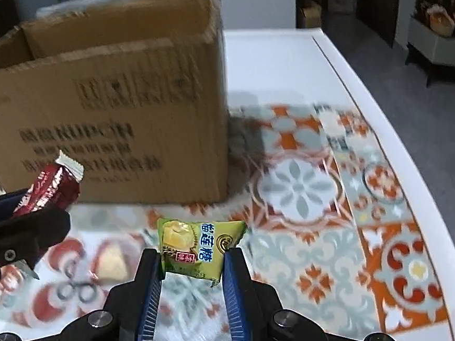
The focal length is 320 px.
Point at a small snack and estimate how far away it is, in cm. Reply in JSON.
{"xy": [57, 182], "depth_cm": 14.4}
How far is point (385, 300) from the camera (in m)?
0.192
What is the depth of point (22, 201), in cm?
13.9
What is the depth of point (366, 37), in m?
2.374
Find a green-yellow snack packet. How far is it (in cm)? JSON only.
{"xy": [193, 248], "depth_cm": 11.3}
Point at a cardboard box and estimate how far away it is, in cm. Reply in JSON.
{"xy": [121, 85], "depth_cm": 20.3}
